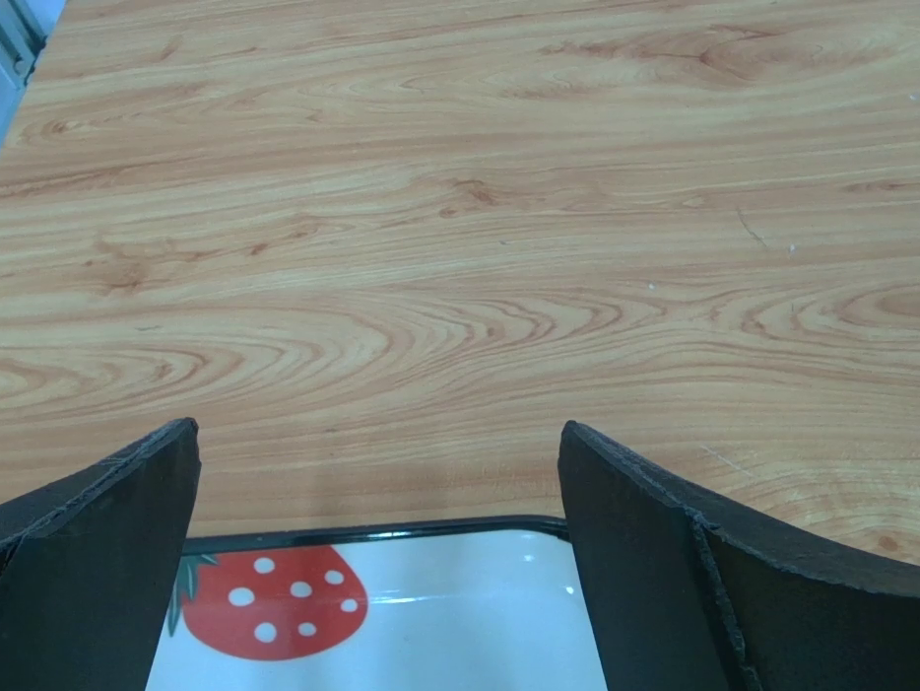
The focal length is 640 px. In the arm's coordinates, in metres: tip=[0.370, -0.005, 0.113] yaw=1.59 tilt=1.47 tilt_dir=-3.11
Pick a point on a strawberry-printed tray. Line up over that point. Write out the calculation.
Strawberry-printed tray: at (413, 619)
Going straight down, the gripper lands at: (415, 559)
Offset right in the picture ≈ -0.001 m
Offset up in the picture ≈ -0.019 m
Picture right, in the arm's axes = (cos(yaw), sin(yaw)) = (cos(1.59), sin(1.59)) = (-0.019, 1.000)
Picture up, in the arm's axes = (-sin(yaw), cos(yaw)) = (-1.000, -0.019)
Move = offset right × picture right + offset up × picture up = -0.001 × (-0.019, 1.000) + (-0.019) × (-1.000, -0.019) = (0.019, -0.001) m
New position = tip + move = (0.370, -0.005) + (0.019, -0.001) = (0.389, -0.006) m
Length of the move = √(0.019² + (-0.001)²) = 0.019 m
Already lined up (within 0.02 m)? 0.019 < 0.02, so yes
